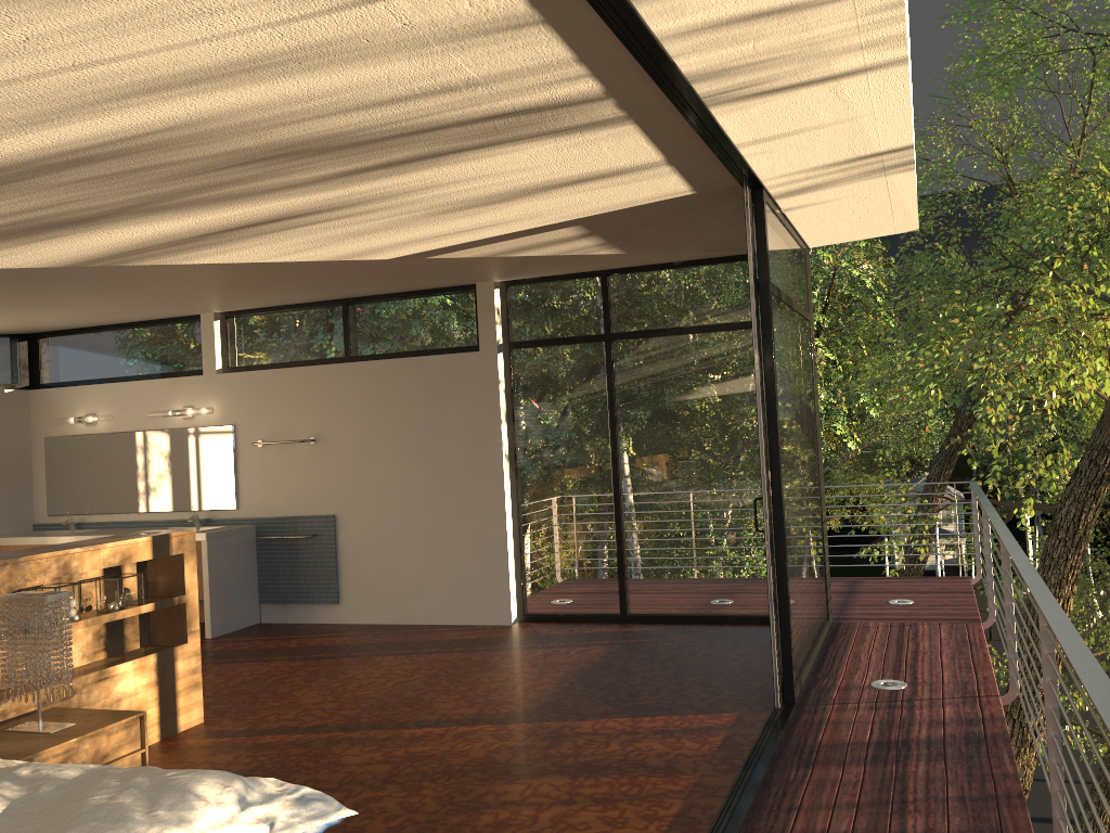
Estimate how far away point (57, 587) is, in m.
4.147
